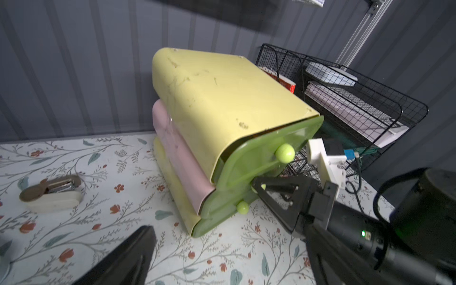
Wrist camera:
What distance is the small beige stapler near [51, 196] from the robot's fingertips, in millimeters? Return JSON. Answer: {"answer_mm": 314}
